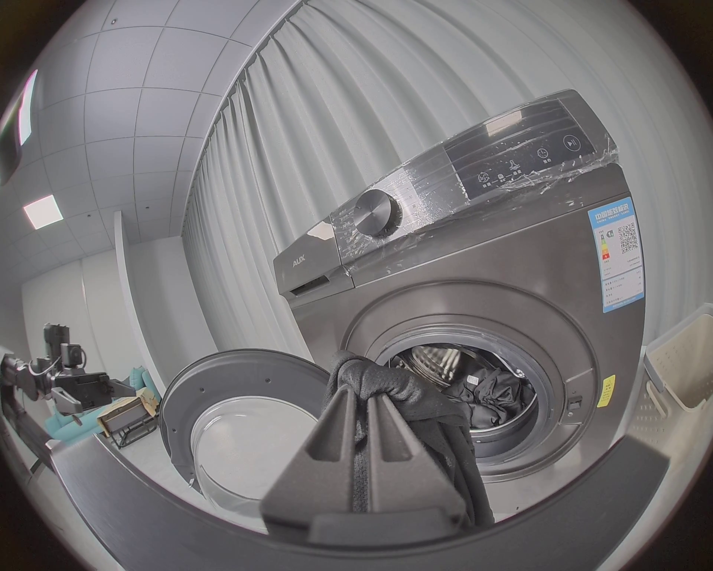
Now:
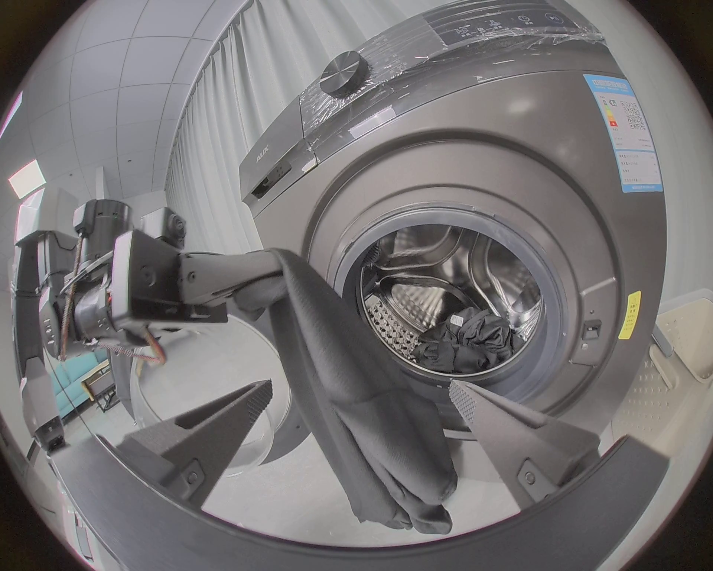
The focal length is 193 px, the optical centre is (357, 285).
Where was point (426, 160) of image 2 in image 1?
[446, 296]
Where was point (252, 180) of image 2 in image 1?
[290, 281]
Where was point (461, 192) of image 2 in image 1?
[472, 320]
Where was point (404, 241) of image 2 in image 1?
hidden
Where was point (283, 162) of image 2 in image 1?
[321, 276]
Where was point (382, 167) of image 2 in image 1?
[410, 297]
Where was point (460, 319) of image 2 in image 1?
[476, 379]
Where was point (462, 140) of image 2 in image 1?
[475, 285]
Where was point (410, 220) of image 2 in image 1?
[432, 339]
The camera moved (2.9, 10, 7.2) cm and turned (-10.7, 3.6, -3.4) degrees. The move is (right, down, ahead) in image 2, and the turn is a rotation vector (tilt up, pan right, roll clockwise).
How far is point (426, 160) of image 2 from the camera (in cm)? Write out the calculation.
Same point in image 1: (446, 296)
Lens distortion: too large to triangulate
Depth ≈ 16.5 cm
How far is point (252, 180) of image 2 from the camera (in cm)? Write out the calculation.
Same point in image 1: (290, 281)
Lens distortion: too large to triangulate
Depth ≈ 29.5 cm
